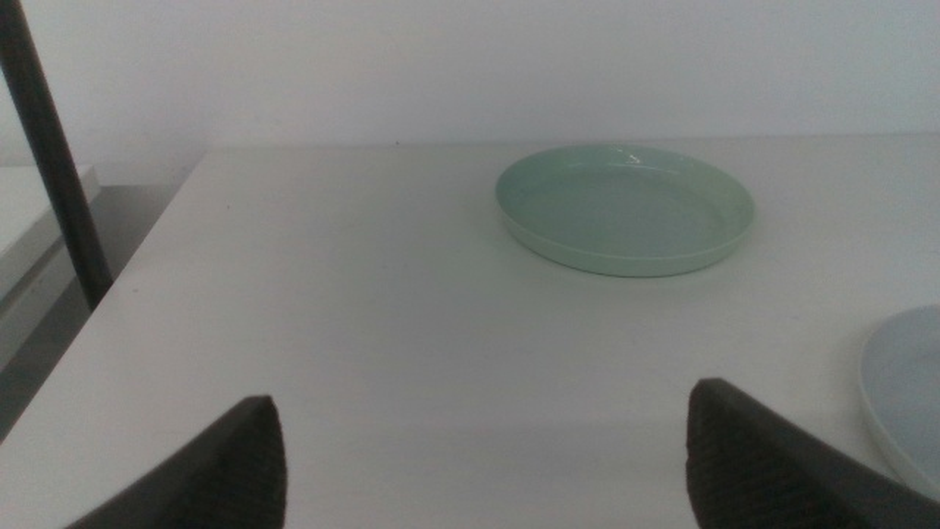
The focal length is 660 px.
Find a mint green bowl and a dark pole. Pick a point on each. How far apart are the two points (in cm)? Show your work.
Mint green bowl: pixel (624, 210), depth ≈ 50.8 cm
Dark pole: pixel (27, 85), depth ≈ 35.8 cm
Gap in the image plane ≈ 35.9 cm
Depth gap = 50.8 - 35.8 = 15.0 cm
Distance = √(gap in the image plane² + depth gap²) = √(35.9² + 15.0²) = 38.9 cm
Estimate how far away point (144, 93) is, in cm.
59.5
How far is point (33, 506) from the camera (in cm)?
28.6
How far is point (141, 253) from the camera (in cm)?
46.9
